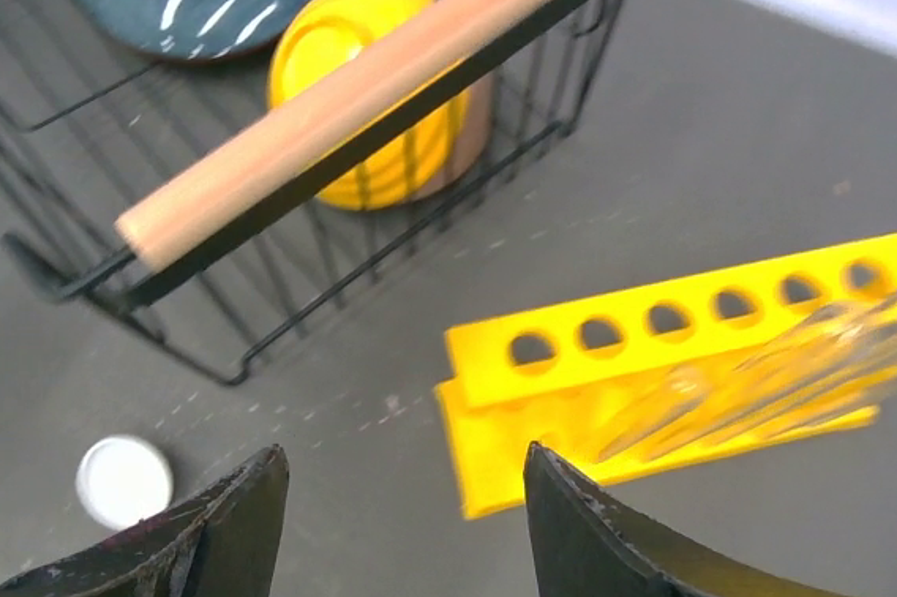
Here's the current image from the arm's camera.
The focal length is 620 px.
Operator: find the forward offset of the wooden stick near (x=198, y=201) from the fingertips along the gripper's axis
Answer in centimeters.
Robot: 7.2 centimetres.
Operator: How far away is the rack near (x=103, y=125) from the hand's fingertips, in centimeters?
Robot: 39.4 centimetres.
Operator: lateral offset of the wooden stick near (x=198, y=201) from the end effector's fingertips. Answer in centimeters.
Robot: 6.0 centimetres to the left.
